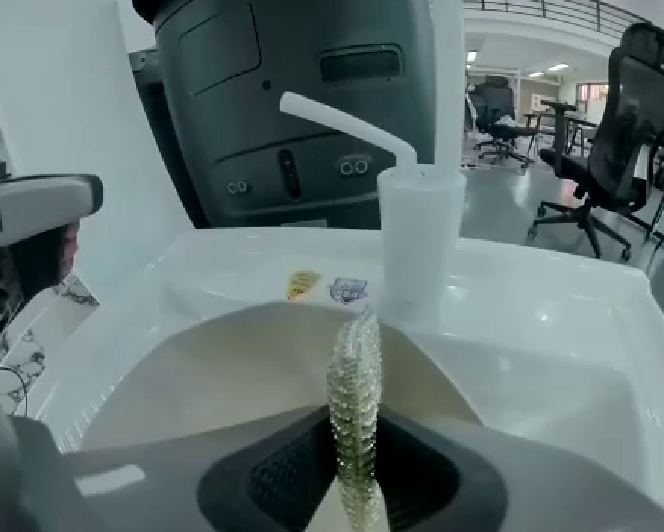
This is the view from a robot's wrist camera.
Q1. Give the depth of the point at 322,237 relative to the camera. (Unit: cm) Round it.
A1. 27 cm

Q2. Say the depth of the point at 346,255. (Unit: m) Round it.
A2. 0.25 m

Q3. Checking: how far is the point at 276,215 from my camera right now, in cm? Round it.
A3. 45 cm

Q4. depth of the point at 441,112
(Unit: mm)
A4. 98 mm

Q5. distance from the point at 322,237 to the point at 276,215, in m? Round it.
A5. 0.21 m

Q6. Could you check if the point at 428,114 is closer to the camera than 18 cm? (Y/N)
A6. N

